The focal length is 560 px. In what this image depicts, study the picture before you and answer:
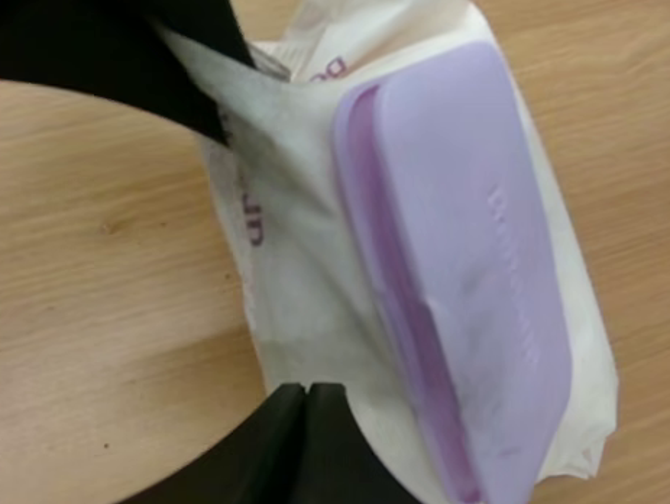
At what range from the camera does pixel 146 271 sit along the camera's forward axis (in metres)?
0.193

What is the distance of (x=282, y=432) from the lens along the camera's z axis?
0.302ft

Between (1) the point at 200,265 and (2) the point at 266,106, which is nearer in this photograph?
(2) the point at 266,106

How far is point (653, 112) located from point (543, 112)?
0.187 ft

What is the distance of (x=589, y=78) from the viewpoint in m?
0.256

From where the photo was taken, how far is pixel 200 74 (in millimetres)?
113

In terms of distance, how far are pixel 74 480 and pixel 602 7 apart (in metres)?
0.295

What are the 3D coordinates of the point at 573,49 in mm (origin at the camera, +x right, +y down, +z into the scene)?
(113, -95, 256)

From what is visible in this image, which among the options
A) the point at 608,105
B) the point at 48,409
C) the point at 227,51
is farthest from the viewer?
the point at 608,105

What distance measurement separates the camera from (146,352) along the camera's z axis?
192mm

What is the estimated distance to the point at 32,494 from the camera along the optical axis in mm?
190

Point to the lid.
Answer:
(473,274)

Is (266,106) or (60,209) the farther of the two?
(60,209)

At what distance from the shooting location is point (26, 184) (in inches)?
7.69

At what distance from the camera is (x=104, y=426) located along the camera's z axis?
0.625 feet

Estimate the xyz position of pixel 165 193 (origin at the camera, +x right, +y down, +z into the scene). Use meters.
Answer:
(-0.058, -0.020, 0.196)

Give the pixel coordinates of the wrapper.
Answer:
[293, 262]

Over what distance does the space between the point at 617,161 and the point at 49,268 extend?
242mm

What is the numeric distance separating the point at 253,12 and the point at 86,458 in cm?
18.1
